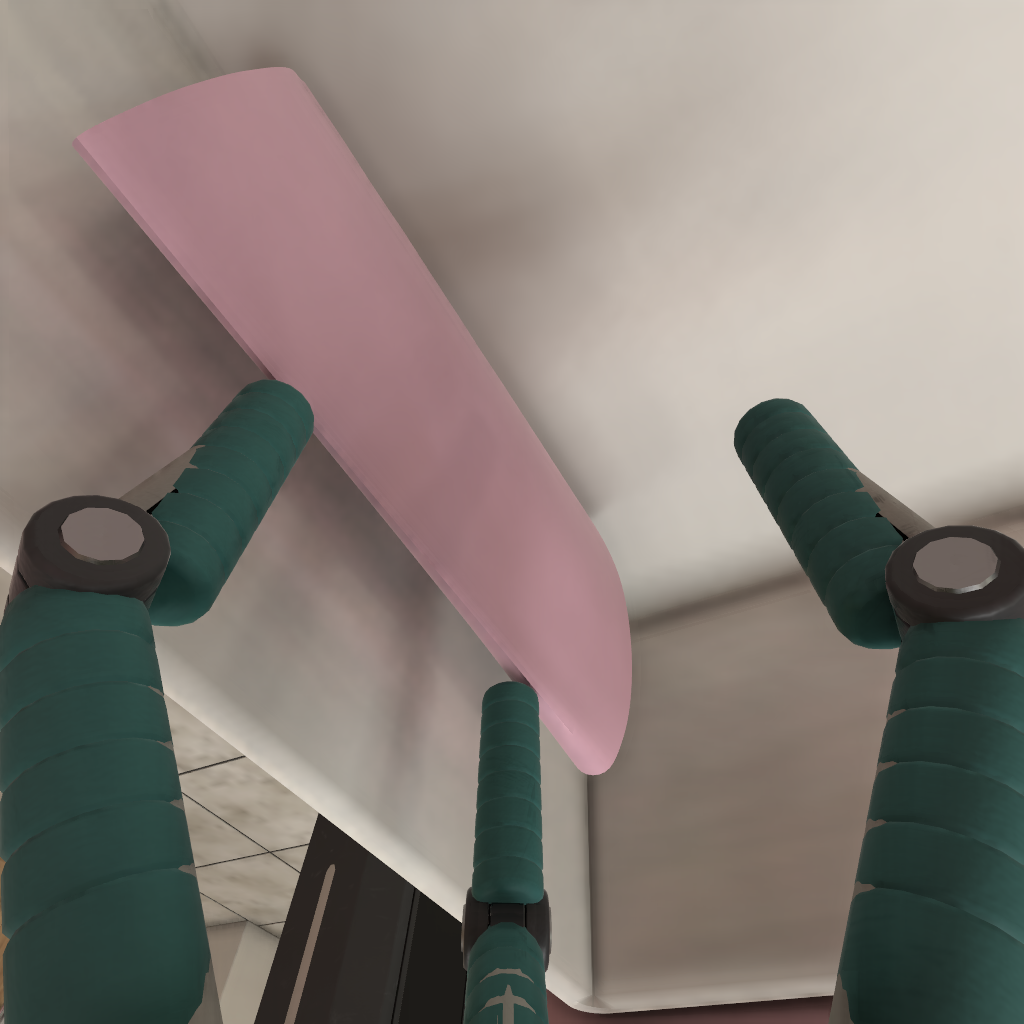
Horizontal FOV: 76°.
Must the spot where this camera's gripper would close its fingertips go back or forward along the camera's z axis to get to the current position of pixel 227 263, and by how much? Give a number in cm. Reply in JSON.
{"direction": "back", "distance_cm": 2.1}

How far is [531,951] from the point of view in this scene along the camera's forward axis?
117 mm

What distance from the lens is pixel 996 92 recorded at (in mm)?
178

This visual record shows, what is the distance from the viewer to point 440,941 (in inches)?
18.95

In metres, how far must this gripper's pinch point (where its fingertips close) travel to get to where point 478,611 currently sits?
0.026

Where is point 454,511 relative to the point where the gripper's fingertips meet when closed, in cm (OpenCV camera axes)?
(-1.4, -0.7, 1.8)

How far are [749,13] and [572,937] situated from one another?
0.893ft

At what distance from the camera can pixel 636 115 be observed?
18.7cm

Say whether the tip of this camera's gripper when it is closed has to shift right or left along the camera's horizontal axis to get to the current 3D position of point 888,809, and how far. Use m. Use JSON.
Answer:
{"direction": "right", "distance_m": 0.033}

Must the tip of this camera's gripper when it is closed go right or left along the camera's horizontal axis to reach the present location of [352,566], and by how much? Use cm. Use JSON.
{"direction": "left", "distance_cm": 4.3}

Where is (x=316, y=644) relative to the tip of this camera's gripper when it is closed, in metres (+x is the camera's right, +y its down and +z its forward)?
(-0.046, 0.023, 0.018)

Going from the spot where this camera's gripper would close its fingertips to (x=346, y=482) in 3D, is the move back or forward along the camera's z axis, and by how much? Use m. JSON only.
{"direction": "forward", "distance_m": 0.052}

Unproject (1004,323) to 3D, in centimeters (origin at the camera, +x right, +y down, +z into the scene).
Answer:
(16.2, -6.2, 21.6)

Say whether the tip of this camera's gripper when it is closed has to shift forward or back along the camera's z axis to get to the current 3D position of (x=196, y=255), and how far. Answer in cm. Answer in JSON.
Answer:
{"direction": "back", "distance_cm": 2.5}

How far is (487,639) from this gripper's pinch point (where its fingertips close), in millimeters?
34

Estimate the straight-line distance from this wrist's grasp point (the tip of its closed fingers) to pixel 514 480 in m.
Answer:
0.047

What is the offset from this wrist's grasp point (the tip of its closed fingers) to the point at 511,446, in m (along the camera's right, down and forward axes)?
(-0.002, -0.025, 0.050)

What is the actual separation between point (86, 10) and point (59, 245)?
7.3 cm

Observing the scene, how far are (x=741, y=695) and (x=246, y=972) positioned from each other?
6.558 feet

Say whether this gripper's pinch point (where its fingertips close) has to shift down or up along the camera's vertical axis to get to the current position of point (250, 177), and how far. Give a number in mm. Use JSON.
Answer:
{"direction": "up", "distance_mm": 66}
